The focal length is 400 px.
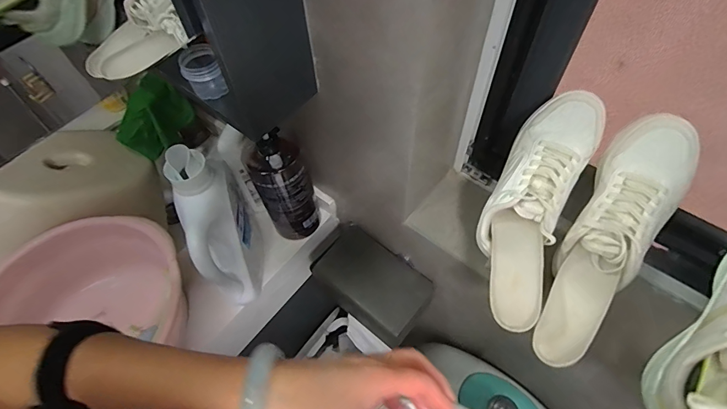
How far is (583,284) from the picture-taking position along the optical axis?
0.50 metres

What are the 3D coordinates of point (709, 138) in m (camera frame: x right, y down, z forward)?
(0.988, -0.188, 1.130)

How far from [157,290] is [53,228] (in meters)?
0.23

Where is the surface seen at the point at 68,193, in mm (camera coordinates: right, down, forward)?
(-541, -21, 724)

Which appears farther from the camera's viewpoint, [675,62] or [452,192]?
[675,62]

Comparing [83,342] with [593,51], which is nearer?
[83,342]

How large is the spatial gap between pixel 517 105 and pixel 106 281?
82.2cm

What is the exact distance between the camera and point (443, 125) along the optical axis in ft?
1.86

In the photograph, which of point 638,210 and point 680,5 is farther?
point 680,5

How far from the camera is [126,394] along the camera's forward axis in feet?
0.91

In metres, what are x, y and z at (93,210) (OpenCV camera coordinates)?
(-0.513, 0.011, 0.751)

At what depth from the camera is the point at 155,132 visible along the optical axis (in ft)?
2.76

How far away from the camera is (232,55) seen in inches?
25.12

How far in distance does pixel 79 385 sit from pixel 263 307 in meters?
0.56

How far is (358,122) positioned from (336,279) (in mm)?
334

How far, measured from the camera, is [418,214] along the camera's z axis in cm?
67.9

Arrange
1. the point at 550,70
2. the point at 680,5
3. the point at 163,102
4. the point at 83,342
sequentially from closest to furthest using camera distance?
the point at 83,342, the point at 550,70, the point at 163,102, the point at 680,5

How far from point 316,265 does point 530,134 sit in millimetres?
450

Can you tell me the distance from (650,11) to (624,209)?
892 mm

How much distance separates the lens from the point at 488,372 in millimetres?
778

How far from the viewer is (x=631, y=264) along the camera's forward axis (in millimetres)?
481

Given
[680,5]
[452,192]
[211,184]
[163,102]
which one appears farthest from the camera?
[680,5]

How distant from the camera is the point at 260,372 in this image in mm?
258
